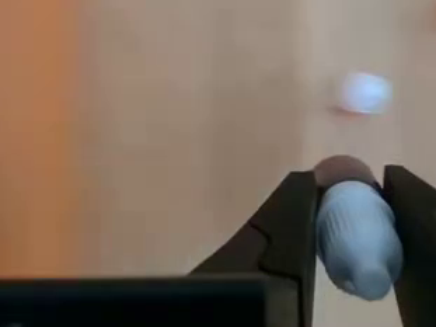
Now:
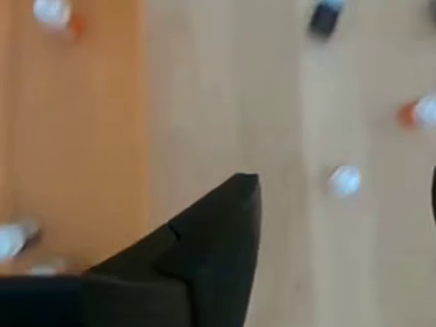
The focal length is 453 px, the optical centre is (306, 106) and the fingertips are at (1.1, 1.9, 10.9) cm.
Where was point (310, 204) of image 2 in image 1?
[309, 126]
